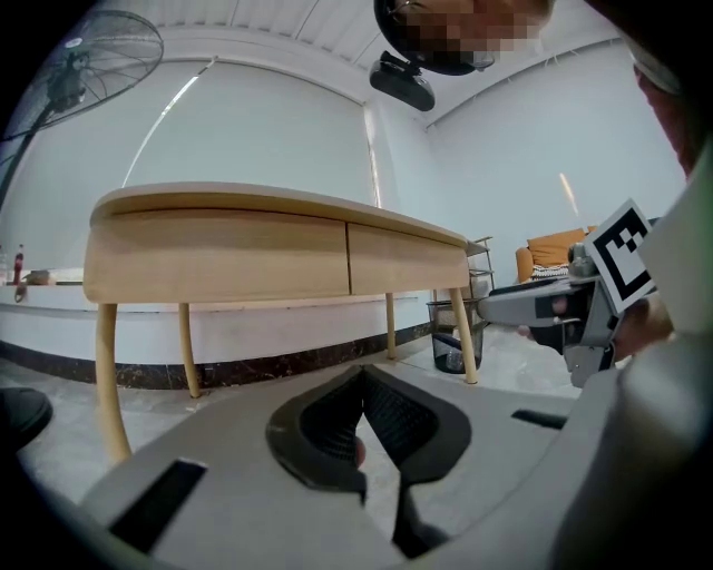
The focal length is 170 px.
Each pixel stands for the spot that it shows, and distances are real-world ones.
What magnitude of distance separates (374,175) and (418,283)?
1417 mm

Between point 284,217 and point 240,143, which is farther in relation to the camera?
point 240,143

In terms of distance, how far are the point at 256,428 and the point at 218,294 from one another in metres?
0.37

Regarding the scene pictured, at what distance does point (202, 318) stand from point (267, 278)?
55.8 centimetres

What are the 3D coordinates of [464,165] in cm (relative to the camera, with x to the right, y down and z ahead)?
(131.3, -144.5, 159.7)

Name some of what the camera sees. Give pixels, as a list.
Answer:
- wire waste bin (450, 333)

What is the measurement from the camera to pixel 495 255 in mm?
1429

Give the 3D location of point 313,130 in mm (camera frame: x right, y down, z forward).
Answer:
(-343, -1226, 1052)

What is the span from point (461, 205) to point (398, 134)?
3.506 ft

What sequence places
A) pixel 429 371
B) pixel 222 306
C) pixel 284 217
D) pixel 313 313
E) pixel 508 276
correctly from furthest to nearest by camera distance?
pixel 508 276 → pixel 313 313 → pixel 429 371 → pixel 222 306 → pixel 284 217

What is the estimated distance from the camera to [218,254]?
0.17m

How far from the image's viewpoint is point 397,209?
1.19m

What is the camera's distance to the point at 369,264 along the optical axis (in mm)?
272

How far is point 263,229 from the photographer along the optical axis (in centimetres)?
19.5

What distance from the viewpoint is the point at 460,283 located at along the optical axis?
424 mm

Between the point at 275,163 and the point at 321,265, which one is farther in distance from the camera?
the point at 275,163

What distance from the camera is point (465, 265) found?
0.45 metres

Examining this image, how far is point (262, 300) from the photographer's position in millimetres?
190
